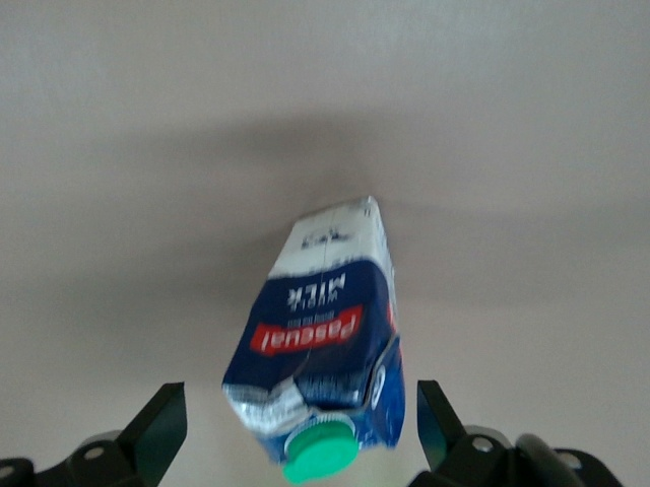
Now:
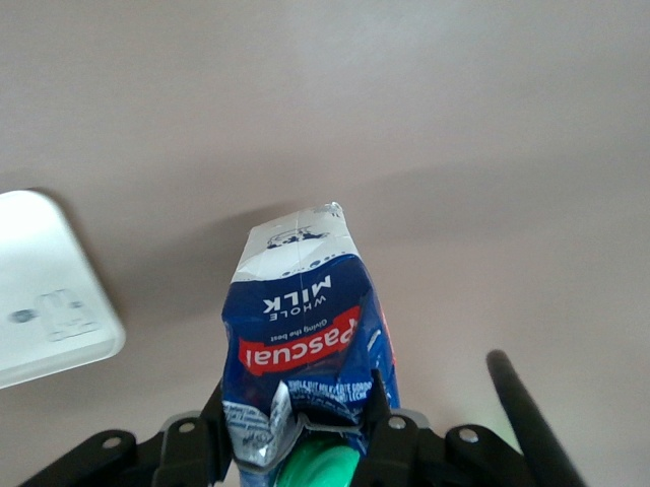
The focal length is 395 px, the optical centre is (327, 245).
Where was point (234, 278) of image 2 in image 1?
moved
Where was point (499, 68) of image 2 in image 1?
[380, 109]
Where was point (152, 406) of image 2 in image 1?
out of view
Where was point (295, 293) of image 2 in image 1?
moved
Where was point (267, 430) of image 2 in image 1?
moved
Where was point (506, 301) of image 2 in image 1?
hidden
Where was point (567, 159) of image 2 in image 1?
[479, 242]
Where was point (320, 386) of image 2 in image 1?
moved
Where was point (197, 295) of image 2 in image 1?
[18, 326]
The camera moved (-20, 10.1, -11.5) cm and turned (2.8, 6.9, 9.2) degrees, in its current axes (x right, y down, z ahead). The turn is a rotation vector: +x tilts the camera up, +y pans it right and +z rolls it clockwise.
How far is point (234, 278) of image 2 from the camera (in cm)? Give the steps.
Same point in image 1: it moved, so can't triangulate
Depth ~ 21.5 cm
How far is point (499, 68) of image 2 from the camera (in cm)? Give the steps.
Same point in image 1: (380, 109)
Lens distortion: small
Without the rotation = (380, 109) rotated by (-2.8, -6.9, -9.2) degrees = (312, 128)
Parallax in x = 312 - 499 = -187 px
Pixels from centre = 312 - 327 = -15 px
Depth = (focal length * move right - pixels from centre * move ahead) / parallax = (395 * (-20) - (-15) * (-11.5)) / (-187) = (-7900 - 172.5) / (-187) = -8072.5 / (-187) = 43.2 cm
